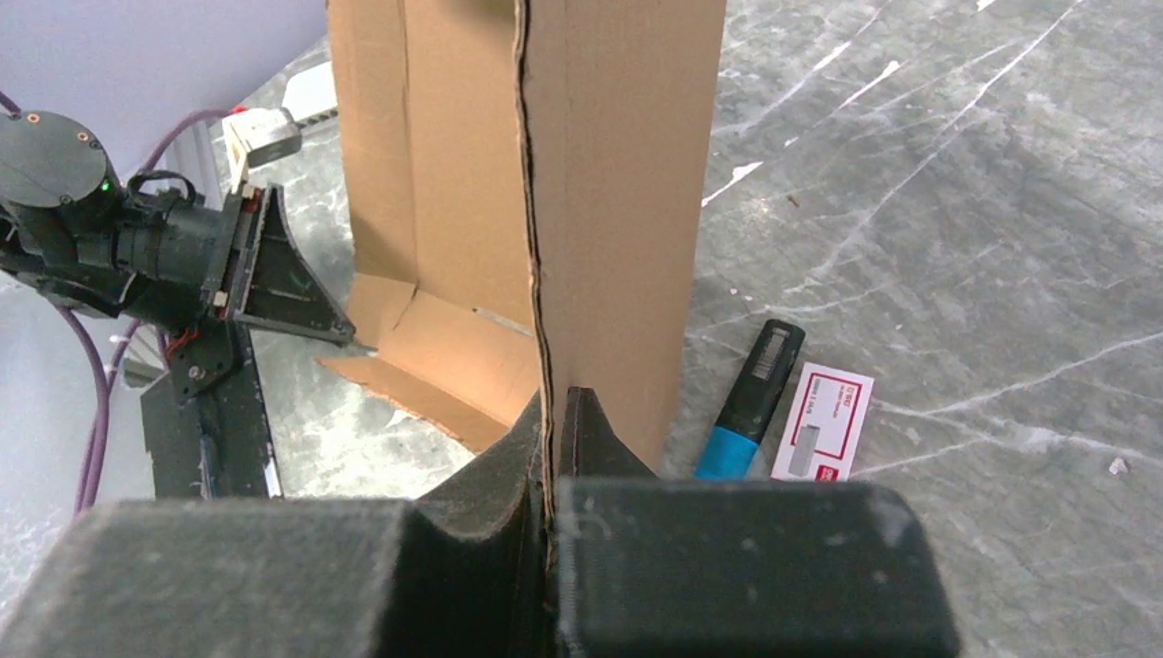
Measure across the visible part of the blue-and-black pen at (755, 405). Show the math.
True size ≈ 2.5 cm
Edge pixels: (730, 394), (773, 413)
Size in the image = √((773 − 730)² + (413 − 394)²) = 47 px
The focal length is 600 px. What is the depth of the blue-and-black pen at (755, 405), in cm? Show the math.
Distance from the camera = focal length × true size ÷ size in the image = 600 × 2.5 ÷ 47 = 31.9 cm
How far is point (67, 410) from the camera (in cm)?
59.2
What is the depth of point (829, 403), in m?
0.321
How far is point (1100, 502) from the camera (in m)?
0.275
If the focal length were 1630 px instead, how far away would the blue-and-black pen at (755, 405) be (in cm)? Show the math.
Distance from the camera = focal length × true size ÷ size in the image = 1630 × 2.5 ÷ 47 = 86.7 cm
